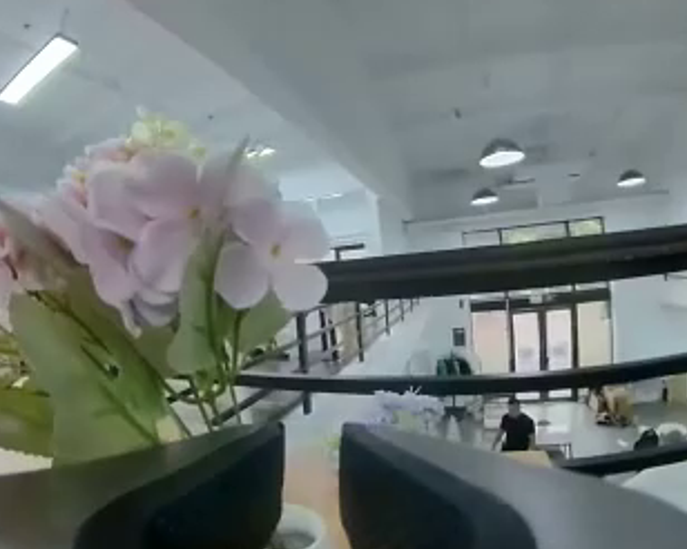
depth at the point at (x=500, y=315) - 6001 mm
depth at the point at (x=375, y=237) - 5110 mm
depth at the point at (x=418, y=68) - 3646 mm
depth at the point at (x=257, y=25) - 1502 mm
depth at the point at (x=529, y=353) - 5651 mm
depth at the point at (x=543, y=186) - 5088 mm
